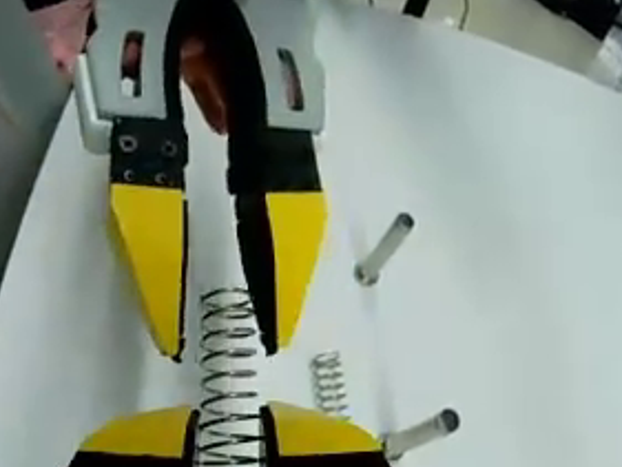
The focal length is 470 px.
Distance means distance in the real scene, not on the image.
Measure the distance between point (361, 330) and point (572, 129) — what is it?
47.7 centimetres

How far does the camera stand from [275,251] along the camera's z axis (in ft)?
0.46

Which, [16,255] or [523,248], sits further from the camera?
[523,248]

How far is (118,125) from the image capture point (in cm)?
12.5

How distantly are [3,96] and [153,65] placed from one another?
0.20m

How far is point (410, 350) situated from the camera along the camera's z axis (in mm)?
276

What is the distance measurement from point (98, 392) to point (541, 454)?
0.27 meters

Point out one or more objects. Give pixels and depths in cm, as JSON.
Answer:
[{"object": "short loose spring", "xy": [326, 381], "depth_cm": 24.5}]

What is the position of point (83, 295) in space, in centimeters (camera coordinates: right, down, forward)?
(-12.1, 3.5, 23.0)

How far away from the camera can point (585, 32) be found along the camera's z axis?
4.21 metres

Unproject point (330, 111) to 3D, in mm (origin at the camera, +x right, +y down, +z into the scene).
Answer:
(19, -105, 400)

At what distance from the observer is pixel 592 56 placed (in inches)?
146.03

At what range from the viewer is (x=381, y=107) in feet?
1.41

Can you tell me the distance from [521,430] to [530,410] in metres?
0.02

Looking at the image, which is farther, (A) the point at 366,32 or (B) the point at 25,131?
(A) the point at 366,32

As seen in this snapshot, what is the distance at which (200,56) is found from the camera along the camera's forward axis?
180 millimetres

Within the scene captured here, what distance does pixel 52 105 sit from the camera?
0.998ft

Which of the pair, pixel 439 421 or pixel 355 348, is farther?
pixel 355 348
